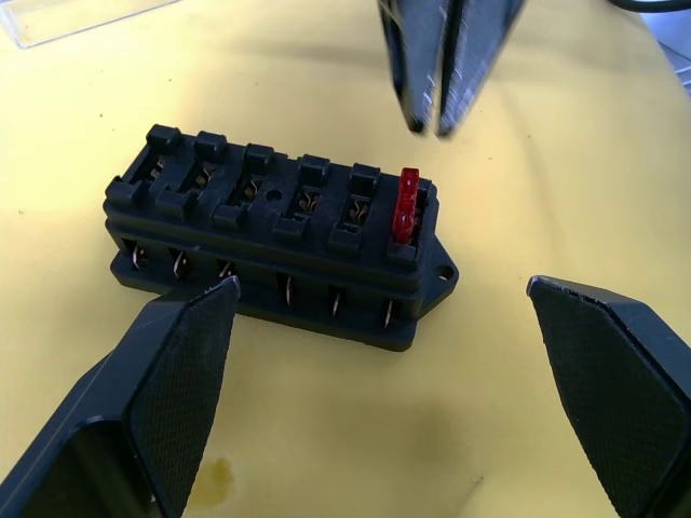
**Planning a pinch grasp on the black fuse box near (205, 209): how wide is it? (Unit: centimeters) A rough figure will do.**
5 cm

